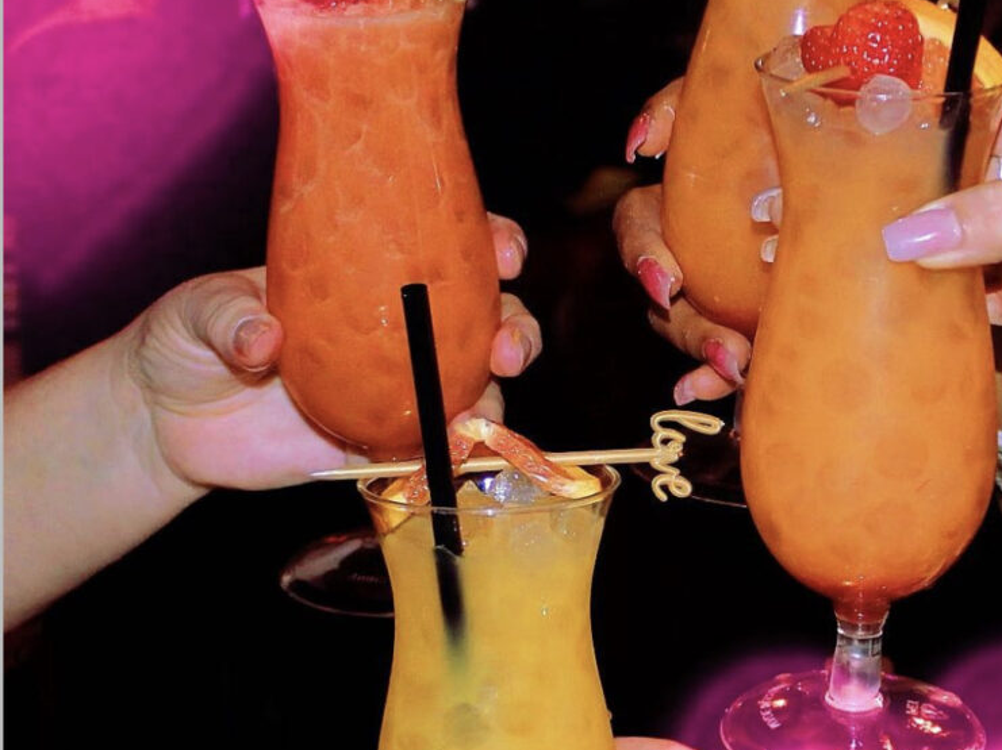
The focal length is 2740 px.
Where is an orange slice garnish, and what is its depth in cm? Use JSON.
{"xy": [529, 458], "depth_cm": 79.2}
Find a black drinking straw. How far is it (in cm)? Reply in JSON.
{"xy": [436, 450], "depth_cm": 76.8}
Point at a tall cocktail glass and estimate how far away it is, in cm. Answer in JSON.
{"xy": [866, 425], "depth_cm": 83.6}
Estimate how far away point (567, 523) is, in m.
0.786
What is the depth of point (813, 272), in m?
0.847
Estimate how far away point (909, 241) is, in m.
0.817
